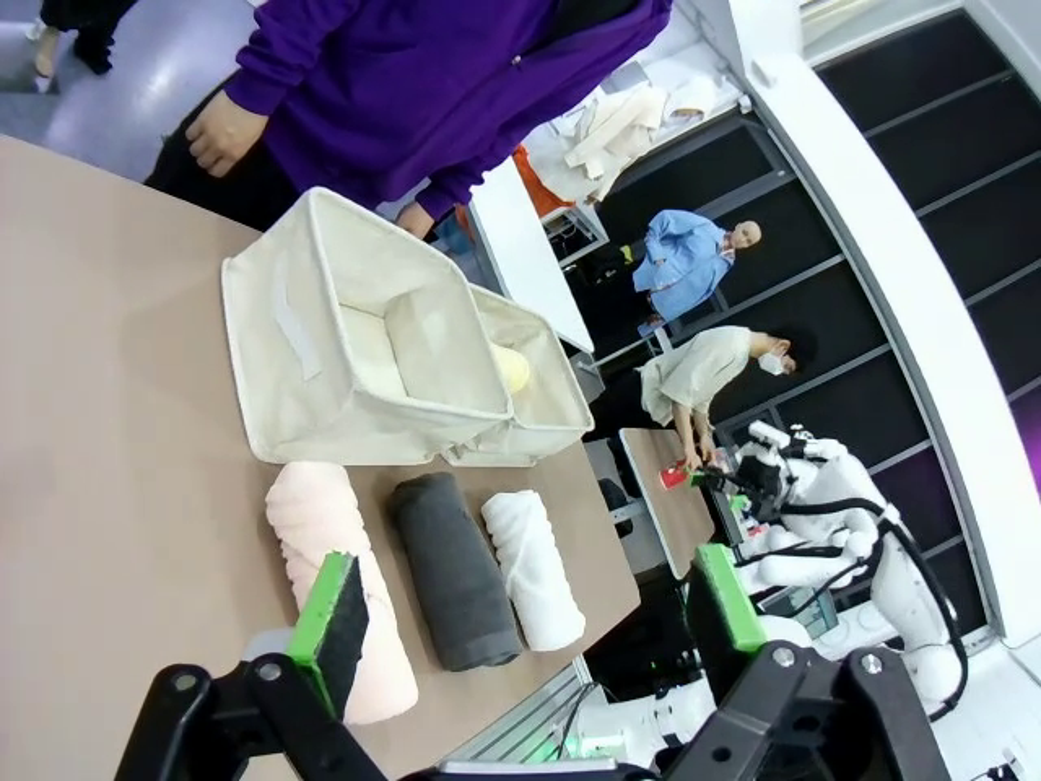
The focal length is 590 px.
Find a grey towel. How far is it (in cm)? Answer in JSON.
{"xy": [454, 570], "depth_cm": 56.5}
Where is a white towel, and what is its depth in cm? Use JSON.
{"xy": [534, 563], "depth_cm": 71.8}
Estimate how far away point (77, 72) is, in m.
1.178
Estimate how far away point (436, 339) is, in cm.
72.7
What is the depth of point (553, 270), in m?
1.767
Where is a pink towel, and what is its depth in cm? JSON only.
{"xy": [319, 508], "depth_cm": 44.0}
